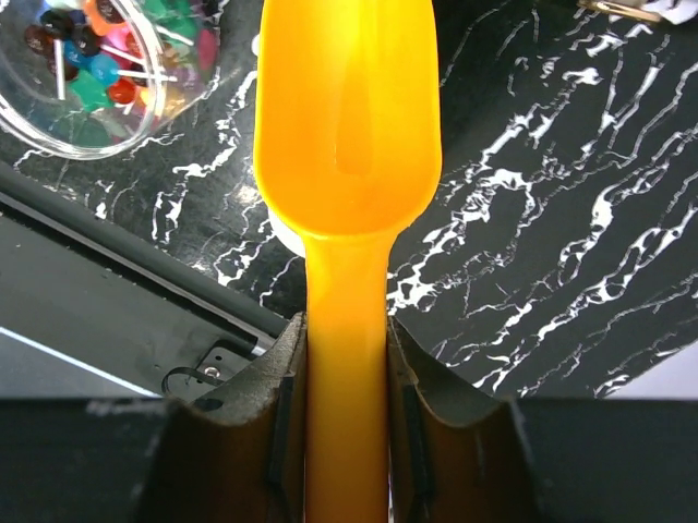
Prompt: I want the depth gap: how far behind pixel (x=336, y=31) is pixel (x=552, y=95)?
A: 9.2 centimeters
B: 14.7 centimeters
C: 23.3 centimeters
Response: B: 14.7 centimeters

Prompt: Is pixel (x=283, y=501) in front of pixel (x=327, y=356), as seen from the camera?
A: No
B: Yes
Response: B: Yes

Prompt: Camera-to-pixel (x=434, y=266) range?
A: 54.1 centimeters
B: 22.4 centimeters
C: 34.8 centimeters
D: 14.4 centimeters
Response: C: 34.8 centimeters

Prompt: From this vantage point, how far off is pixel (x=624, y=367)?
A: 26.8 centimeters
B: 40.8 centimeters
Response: B: 40.8 centimeters

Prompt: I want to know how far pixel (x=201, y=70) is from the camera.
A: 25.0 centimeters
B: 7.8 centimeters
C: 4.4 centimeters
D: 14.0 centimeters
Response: A: 25.0 centimeters

